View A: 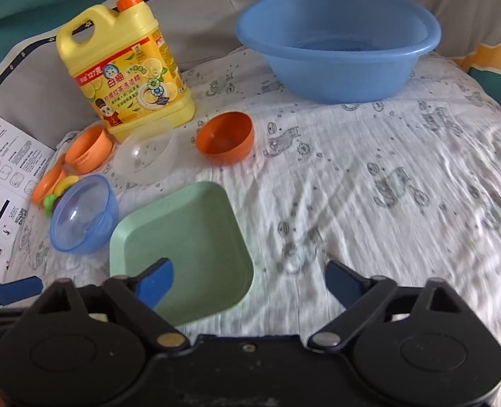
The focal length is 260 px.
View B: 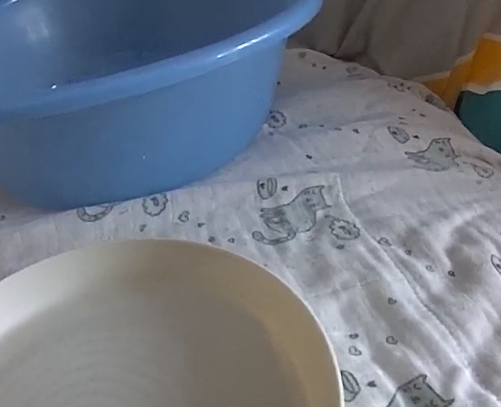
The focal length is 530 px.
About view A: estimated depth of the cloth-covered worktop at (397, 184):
21.6 cm.
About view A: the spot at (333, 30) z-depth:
37.2 cm.
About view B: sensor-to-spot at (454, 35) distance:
42.6 cm.
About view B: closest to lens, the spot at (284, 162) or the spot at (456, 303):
The spot at (456, 303).
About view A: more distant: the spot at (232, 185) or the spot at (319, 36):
The spot at (319, 36).
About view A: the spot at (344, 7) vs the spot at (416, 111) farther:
The spot at (344, 7).
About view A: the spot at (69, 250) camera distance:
23.2 cm.
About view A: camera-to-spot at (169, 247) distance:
25.0 cm.
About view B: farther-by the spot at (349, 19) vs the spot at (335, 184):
16.2 cm.
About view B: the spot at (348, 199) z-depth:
27.8 cm.
